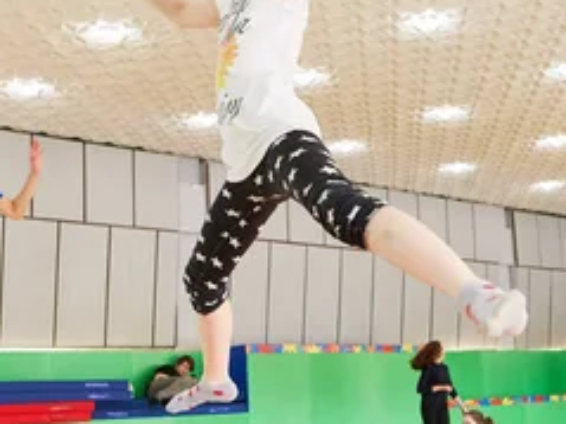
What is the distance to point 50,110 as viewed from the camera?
9.57 metres

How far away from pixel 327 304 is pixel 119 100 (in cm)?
443

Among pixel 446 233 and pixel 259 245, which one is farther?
pixel 446 233

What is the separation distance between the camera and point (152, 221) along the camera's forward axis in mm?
10964

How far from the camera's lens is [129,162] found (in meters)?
10.9

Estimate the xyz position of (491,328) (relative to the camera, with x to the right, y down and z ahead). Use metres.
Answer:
(0.39, 0.22, 1.76)

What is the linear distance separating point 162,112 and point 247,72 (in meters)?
7.31

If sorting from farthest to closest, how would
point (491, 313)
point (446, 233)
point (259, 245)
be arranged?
point (446, 233) → point (259, 245) → point (491, 313)

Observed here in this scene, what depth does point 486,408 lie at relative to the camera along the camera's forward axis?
1272cm

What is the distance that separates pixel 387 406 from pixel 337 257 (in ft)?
6.94

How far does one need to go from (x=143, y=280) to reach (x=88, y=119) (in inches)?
76.4

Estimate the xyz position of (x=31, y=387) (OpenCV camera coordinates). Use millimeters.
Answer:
(-2379, 1669, 8978)

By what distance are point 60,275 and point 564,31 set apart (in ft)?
18.5

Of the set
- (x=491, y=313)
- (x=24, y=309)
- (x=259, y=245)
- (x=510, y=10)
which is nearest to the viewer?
(x=491, y=313)

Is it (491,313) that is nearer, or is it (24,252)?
(491,313)

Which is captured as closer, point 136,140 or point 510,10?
point 510,10

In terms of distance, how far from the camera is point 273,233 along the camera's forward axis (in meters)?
12.0

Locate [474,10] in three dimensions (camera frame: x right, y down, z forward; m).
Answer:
(1.51, -1.57, 7.56)

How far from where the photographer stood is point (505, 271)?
47.9 feet

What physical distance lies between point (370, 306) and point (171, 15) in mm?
10239

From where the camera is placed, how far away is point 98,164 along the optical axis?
10.7m

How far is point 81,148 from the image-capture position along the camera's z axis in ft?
34.8

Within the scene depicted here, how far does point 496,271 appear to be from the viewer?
1445 centimetres
